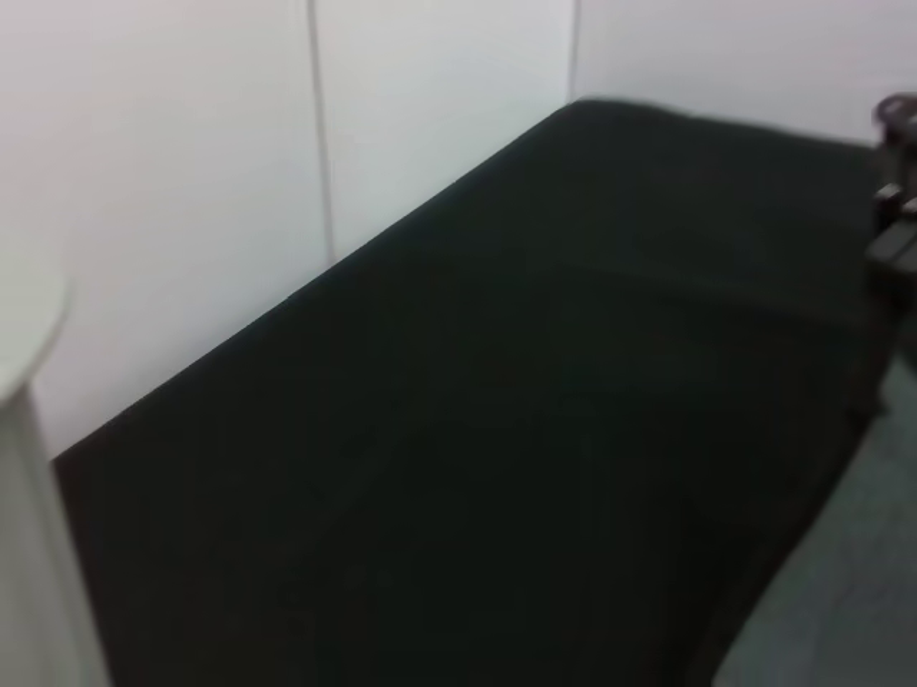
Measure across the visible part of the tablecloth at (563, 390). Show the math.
Real size ≈ 36.3 cm
Edges: (156, 390), (879, 390)
Size in pixels = 879 − 156 = 723 px
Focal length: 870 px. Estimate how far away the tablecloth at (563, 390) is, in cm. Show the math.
Distance from the camera = focal length × real size ÷ size in pixels = 870 × 36.3 ÷ 723 = 43.7 cm
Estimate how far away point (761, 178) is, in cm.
67.1
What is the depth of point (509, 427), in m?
0.42
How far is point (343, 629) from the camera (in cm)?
32.2
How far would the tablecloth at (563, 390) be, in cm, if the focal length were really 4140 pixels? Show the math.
Distance from the camera = focal length × real size ÷ size in pixels = 4140 × 36.3 ÷ 723 = 207.9 cm
